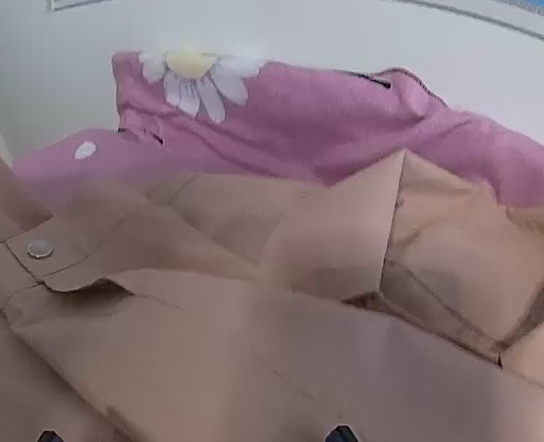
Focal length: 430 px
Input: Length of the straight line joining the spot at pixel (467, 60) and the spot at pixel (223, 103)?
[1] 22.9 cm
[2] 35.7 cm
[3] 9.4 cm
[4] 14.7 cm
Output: [1]
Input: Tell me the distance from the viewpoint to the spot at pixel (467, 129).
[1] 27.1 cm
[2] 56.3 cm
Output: [1]
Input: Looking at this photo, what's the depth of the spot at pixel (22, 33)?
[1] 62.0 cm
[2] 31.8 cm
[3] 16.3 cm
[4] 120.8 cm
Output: [1]
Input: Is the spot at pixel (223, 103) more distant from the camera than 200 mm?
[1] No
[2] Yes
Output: [2]
